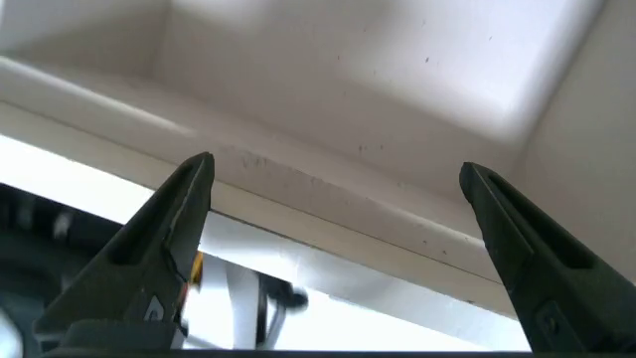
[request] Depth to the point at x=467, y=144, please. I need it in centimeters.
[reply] 30.8
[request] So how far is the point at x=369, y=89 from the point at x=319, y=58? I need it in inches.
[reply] 2.1
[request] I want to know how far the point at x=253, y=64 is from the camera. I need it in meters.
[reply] 0.295
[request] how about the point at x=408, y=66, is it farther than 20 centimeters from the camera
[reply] yes
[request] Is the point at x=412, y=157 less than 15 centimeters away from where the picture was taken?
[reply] no
